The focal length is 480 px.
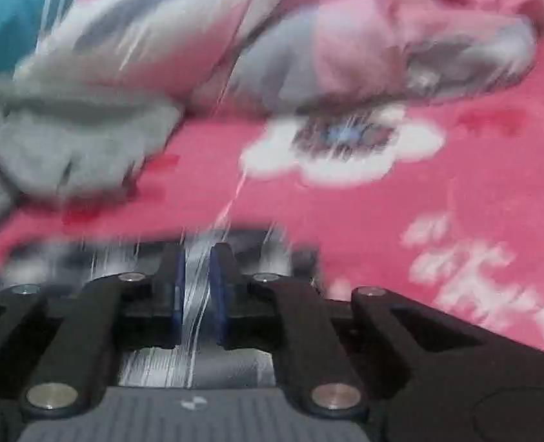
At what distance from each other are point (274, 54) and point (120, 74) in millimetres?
210

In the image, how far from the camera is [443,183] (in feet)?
1.435

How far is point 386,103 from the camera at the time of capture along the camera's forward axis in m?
0.642

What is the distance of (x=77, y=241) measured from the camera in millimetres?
364

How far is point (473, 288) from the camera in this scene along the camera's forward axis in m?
0.296

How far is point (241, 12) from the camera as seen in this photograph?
616 mm

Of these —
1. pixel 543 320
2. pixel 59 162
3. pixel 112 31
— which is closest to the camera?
pixel 543 320

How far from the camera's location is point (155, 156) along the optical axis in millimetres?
595

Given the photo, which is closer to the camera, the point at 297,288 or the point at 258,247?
the point at 297,288

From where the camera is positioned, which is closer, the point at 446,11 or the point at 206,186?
the point at 206,186

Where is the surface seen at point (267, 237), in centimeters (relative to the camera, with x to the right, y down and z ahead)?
(-0.3, 1.1, 33.6)

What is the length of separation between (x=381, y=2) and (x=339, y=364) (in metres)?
0.650

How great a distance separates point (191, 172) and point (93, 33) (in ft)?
0.783

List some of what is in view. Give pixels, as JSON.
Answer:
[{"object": "plaid garment", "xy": [195, 281]}]

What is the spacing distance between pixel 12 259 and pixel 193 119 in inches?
15.55

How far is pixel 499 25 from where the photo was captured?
722mm

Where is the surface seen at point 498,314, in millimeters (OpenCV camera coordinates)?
(139, 61, 269)

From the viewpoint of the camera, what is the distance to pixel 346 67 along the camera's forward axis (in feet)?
1.945
